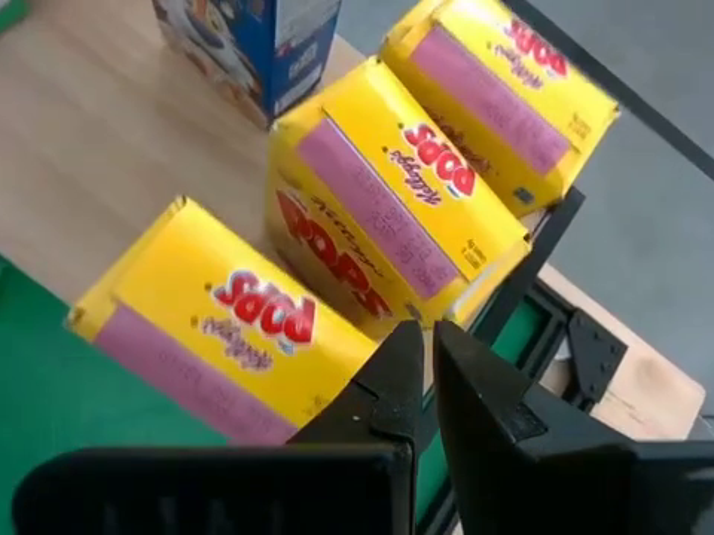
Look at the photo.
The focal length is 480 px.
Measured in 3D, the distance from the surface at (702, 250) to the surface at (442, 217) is 1749 millimetres.
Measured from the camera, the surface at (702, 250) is 1486 millimetres away.
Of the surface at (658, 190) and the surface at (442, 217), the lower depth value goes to the surface at (442, 217).
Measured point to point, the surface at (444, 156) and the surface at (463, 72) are 29 millimetres apart.
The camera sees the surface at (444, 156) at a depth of 131 millimetres.
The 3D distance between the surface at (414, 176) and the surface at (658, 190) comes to 1683 millimetres.
